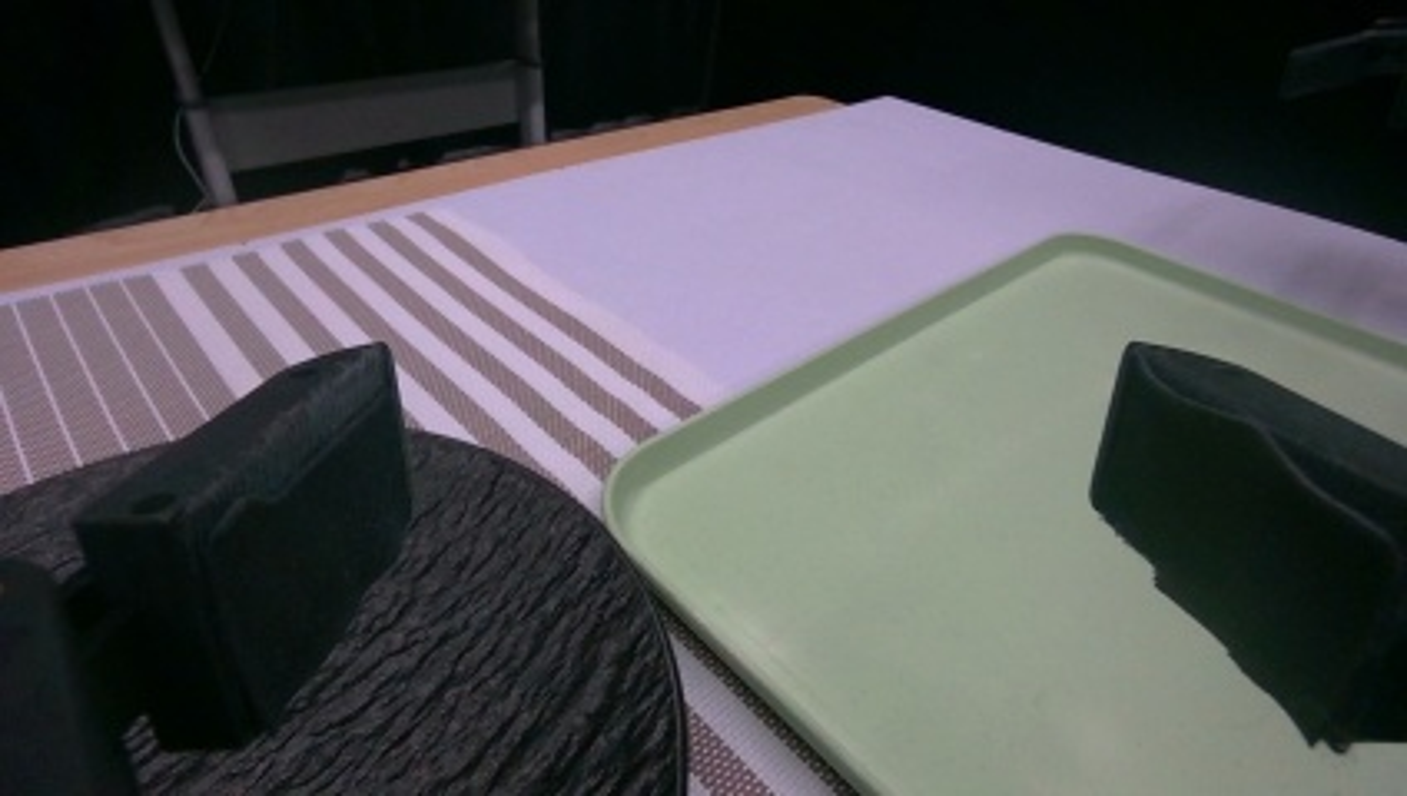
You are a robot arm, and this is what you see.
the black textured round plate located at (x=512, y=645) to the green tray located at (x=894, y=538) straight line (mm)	125
